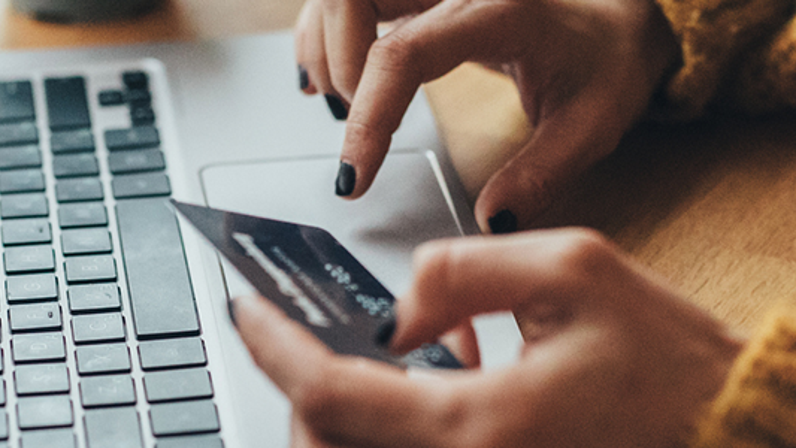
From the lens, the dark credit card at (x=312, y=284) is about 440mm away.
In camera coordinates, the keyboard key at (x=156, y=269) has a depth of 469mm.
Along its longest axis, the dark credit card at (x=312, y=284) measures 91mm.
